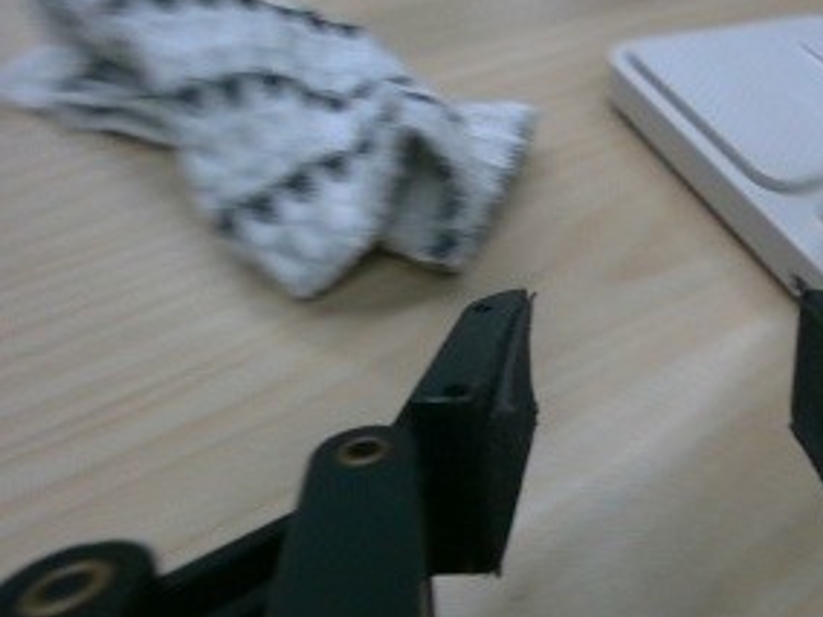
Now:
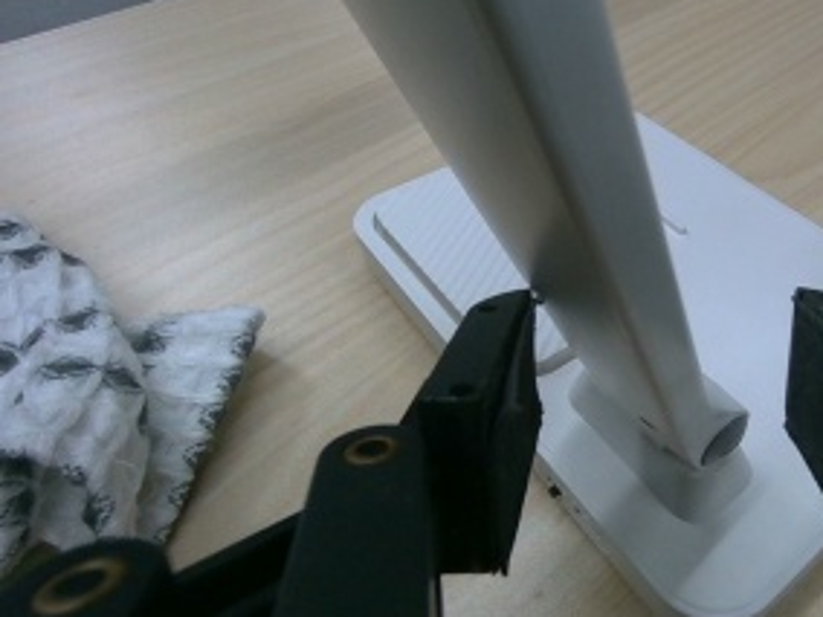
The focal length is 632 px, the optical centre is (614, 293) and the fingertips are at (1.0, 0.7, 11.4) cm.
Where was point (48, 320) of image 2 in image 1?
[376, 79]
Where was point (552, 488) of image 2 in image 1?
[790, 283]
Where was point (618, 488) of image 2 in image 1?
out of view
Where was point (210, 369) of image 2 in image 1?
[498, 143]
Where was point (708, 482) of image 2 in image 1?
out of view
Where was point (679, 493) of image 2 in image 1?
out of view
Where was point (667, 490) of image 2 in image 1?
out of view
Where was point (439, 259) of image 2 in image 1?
[698, 94]
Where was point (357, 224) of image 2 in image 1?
[615, 60]
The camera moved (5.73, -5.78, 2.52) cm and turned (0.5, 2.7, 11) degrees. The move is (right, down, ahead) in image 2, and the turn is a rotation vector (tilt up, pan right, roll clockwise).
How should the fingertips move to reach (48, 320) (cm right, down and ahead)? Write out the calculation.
Same point in image 1: (376, 79)
Lens distortion: small
Without the rotation = (376, 79) rotated by (-0.5, -2.7, -11) degrees = (305, 134)
Shift in x = 305 - 48 = 257 px
Pixels from centre = 305 - 614 = -309 px
Depth = (focal length · move right - pixels from centre · move ahead) / shift = (632 · 5.73 - (-309) · 2.52) / 257 = (3621.36 - (-778.68)) / 257 = 4400.04 / 257 = 17.1 cm
Right of the camera ≈ -15.5 cm
Down from the camera ≈ 0.7 cm
From the fingertips = (right, down, depth) - fingertips = (-15.5, 0.7, 17.1) - (1.0, 0.7, 11.4) = (-16.5, 0.0, 5.7) cm
Would the fingertips close on that exact spot? no
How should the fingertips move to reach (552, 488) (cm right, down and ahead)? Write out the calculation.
Same point in image 1: (790, 283)
Lens distortion: small
Without the rotation = (790, 283) rotated by (-0.5, -2.7, -11) degrees = (754, 258)
Shift in y = 258 - 488 = -230 px
Pixels from centre = 258 - 293 = -35 px
Depth = (focal length · move down - pixels from centre · move ahead) / shift = (632 · (-5.78) - (-35) · 2.52) / (-230) = (-3652.96 - (-88.2)) / (-230) = -3564.76 / (-230) = 15.5 cm
Right of the camera = (x - centre x) · depth / focal length = (552 - 614) · 15.5 / 632 = -1.5 cm
Down from the camera = (y - centre y) · depth / focal length = (488 - 293) · 15.5 / 632 = 4.8 cm
From the fingertips = (right, down, depth) - fingertips = (-1.5, 4.8, 15.5) - (1.0, 0.7, 11.4) = (-2.5, 4.1, 4.1) cm
Would the fingertips close on that exact spot? no
